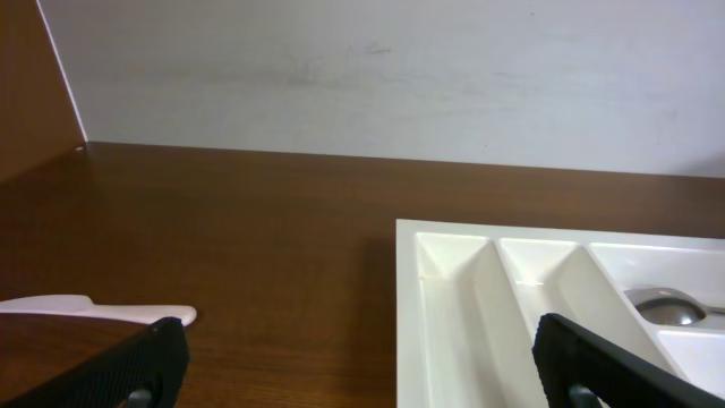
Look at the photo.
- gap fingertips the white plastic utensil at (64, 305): 35.1 cm
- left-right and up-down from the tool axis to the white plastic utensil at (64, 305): 26.4 cm to the left, 14.8 cm down
